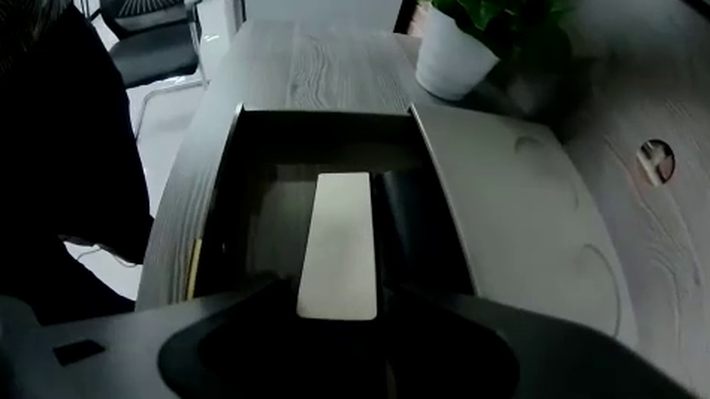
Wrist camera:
longest extent of the remote control at pixel (338, 235) ... 3.1in
the remote control at pixel (338, 235) aperture needed ... 1.4in
point-to-point distance the grey wood-grain counter at pixel (299, 70)–the remote control at pixel (338, 235) ... 8.6in
which farther the grey wood-grain counter at pixel (299, 70) vs the remote control at pixel (338, 235) ... the grey wood-grain counter
